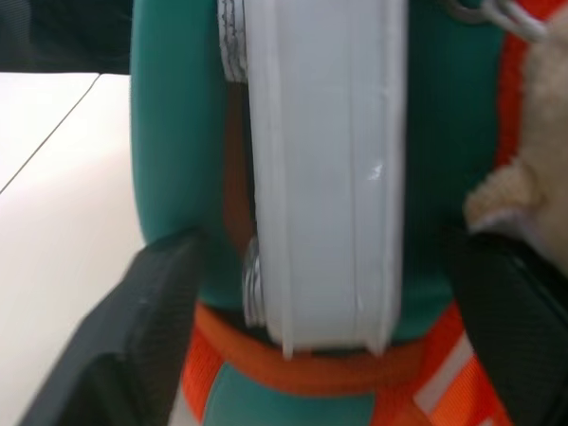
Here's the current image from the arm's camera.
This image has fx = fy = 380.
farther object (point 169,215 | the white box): point 169,215
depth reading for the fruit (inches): no fruit visible
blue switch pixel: not in frame
